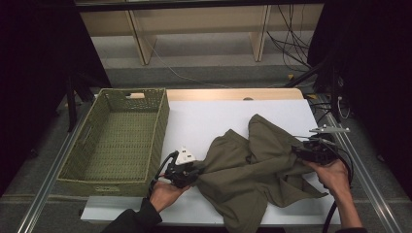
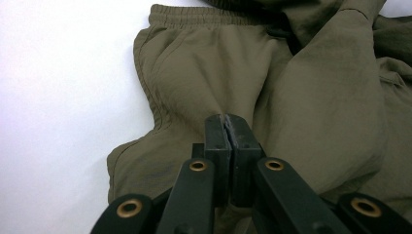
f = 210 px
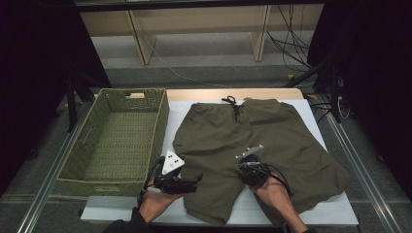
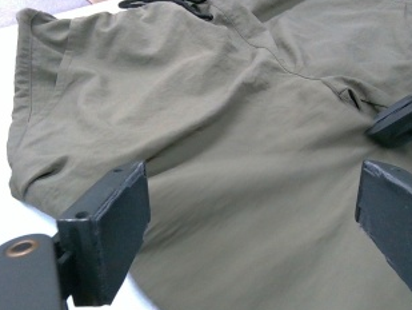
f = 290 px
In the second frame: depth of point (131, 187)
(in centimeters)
13.8 centimetres.

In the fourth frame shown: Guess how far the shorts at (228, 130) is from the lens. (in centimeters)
24.9 centimetres.

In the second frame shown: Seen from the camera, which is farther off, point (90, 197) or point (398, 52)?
Point (398, 52).

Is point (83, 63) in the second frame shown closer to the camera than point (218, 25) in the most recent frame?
Yes.

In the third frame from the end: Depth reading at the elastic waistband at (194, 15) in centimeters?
25.0 centimetres.

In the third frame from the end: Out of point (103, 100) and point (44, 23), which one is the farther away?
Point (44, 23).

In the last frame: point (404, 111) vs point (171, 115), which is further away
Point (171, 115).

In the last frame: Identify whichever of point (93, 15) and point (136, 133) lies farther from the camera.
Point (93, 15).

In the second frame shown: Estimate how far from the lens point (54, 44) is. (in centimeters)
23.1 centimetres.

